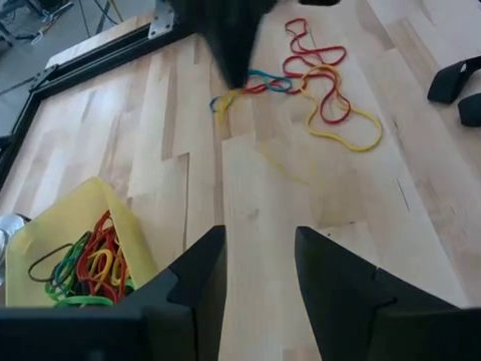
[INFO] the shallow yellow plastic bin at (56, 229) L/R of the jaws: left
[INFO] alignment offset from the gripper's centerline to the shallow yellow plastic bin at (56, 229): left 20.9 centimetres; down 11.7 centimetres
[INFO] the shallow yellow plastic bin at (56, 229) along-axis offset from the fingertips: 22.7 centimetres
